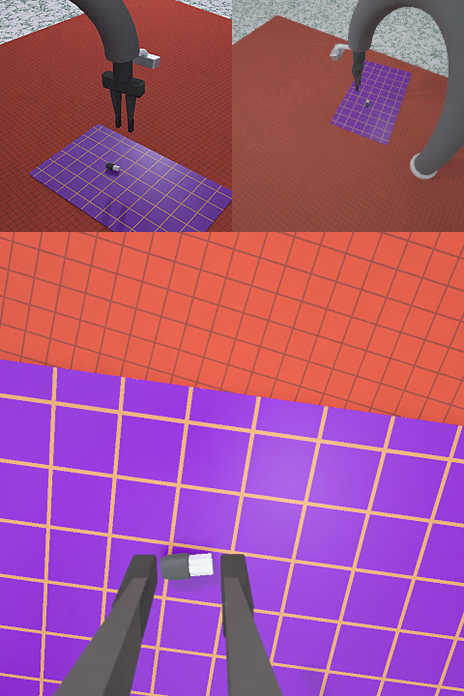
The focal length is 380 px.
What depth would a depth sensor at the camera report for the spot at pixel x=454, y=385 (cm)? ~23.9 cm.
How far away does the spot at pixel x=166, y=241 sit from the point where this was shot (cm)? ~21.1 cm.
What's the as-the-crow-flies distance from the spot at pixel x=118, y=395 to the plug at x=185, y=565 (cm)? ~11.5 cm.
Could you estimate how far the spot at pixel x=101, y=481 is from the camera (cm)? ~24.0 cm.
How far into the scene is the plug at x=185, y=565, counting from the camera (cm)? ~24.2 cm.
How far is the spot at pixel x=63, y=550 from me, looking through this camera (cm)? ~25.0 cm.
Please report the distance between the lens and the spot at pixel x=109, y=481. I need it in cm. ~24.0 cm.
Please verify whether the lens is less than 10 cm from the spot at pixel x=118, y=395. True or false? False.
